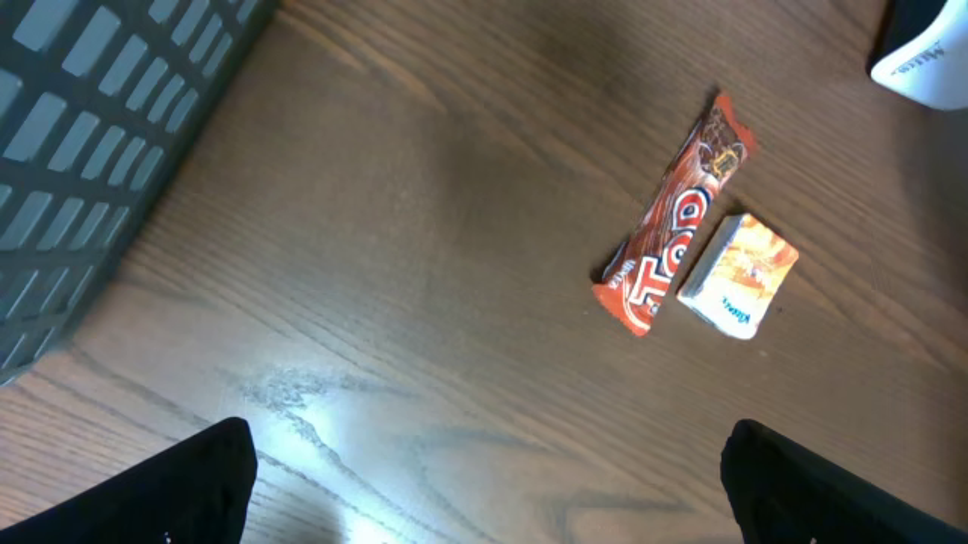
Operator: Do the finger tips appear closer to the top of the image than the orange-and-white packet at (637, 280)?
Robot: no
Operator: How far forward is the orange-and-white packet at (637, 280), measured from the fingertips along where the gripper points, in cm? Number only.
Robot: 22.4
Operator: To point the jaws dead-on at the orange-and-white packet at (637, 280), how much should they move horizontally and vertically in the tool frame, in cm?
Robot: right: 10.1; down: 7.7
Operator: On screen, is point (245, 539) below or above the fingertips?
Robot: below
